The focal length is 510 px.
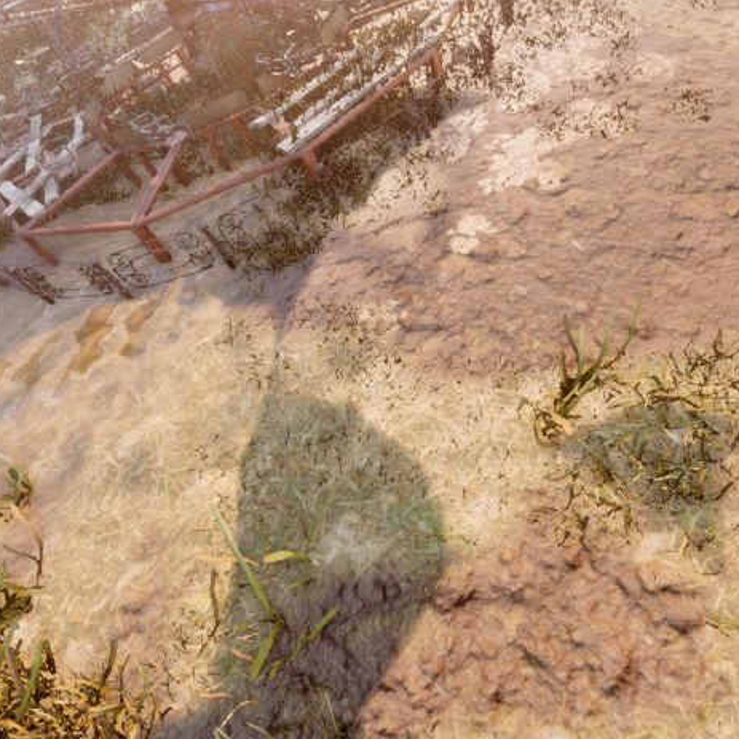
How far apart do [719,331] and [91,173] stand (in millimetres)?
11516

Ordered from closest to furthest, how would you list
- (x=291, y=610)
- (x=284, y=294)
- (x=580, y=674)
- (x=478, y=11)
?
1. (x=580, y=674)
2. (x=291, y=610)
3. (x=284, y=294)
4. (x=478, y=11)

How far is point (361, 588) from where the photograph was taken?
4681 millimetres

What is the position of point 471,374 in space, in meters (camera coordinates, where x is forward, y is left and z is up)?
(5.63, -1.14, -0.03)

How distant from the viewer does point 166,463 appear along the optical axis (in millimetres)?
6308

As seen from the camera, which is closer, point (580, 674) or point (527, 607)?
point (580, 674)

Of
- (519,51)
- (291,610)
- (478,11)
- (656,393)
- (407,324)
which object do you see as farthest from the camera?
(478,11)

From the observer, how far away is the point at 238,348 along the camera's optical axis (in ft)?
22.8

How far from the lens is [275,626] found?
4545mm

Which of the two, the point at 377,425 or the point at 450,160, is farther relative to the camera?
the point at 450,160

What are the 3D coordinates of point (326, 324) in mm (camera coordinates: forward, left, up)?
(6660, 552, 608)

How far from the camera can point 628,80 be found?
735cm

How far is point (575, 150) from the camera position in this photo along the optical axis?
271 inches

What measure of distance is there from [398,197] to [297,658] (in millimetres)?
6006

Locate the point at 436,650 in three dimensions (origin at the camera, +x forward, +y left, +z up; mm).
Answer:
(4209, -539, -2197)

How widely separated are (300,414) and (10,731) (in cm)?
373

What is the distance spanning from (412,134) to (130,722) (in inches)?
323

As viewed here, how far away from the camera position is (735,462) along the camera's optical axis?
14.5 ft

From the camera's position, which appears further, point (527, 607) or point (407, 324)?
point (407, 324)

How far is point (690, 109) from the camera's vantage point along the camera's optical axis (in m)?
6.58

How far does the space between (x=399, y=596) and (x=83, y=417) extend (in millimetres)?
5232

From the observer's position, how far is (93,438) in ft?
23.0

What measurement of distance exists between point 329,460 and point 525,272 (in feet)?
10.5
